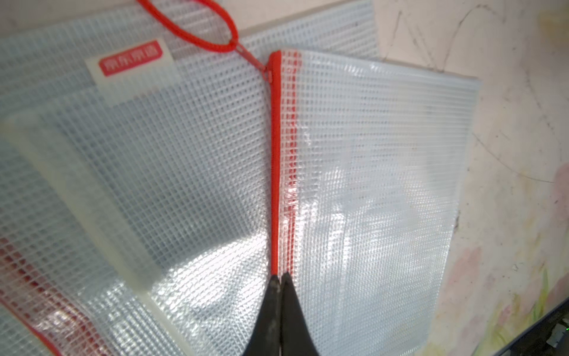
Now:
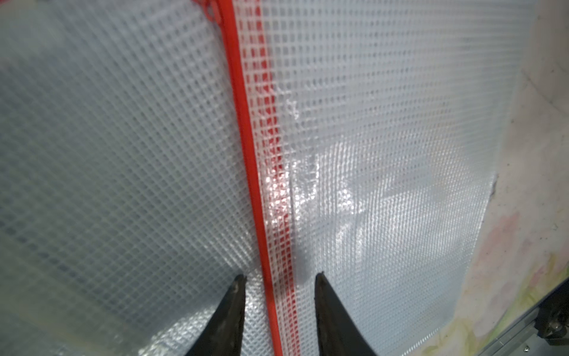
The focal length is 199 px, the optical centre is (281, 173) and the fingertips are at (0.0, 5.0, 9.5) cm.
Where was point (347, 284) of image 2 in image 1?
[334, 283]
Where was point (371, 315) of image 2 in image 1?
[352, 319]
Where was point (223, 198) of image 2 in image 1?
[251, 195]
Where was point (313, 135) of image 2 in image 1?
[319, 158]
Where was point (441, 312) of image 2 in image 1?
[415, 332]
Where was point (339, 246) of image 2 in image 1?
[331, 249]
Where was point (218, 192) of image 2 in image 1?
[248, 190]
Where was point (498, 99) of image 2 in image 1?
[455, 151]
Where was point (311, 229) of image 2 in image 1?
[310, 230]
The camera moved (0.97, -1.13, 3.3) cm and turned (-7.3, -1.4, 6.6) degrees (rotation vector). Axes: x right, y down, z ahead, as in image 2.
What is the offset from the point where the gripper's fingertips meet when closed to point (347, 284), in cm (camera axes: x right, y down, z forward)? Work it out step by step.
Same point in image 1: (334, 283)
Lens distortion: small
Corrected for the turn = (334, 283) rotated by (7.3, 1.4, -6.6) degrees = (346, 246)
Disparity in y = 246 - 284 = -38 px
Pixels from centre = 246 - 173 = 73 px
Depth = (focal length · move down - pixels from centre · move ahead) / disparity = (199 · (-1.13) - 73 · 3.3) / (-38) = (-224.87 - 240.9) / (-38) = -465.77 / (-38) = 12.3 cm
Right of the camera ≈ 4.1 cm
Down from the camera ≈ 6.4 cm
Offset = (right, down, depth) - fingertips = (4.1, 6.4, 12.3) - (0.0, 5.0, 9.5) = (4.1, 1.4, 2.8) cm
If I closed now, would that point be between the fingertips? no
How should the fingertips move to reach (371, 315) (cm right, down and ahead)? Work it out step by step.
Same point in image 1: (352, 319)
Lens distortion: small
Corrected for the turn = (352, 319) rotated by (7.3, 1.4, -6.6) degrees = (366, 276)
Disparity in y = 276 - 315 = -39 px
Pixels from centre = 276 - 173 = 103 px
Depth = (focal length · move down - pixels from centre · move ahead) / disparity = (199 · (-1.13) - 103 · 3.3) / (-39) = (-224.87 - 339.9) / (-39) = -564.77 / (-39) = 14.5 cm
Right of the camera ≈ 6.6 cm
Down from the camera ≈ 9.7 cm
Offset = (right, down, depth) - fingertips = (6.6, 9.7, 14.5) - (0.0, 5.0, 9.5) = (6.6, 4.7, 5.0) cm
If I closed now, would that point be between the fingertips? no
